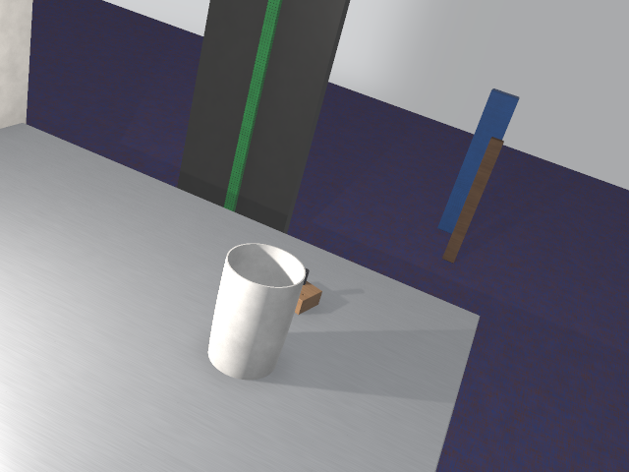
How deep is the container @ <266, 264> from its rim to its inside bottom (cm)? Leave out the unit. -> 17.3
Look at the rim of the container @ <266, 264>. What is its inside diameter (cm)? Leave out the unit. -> 11.8
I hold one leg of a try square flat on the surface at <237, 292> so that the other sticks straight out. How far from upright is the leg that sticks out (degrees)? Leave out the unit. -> 90
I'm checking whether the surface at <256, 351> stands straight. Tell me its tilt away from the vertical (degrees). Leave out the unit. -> 2
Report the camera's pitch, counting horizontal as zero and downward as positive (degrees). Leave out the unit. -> 27
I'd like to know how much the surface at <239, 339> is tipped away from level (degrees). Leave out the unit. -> 88
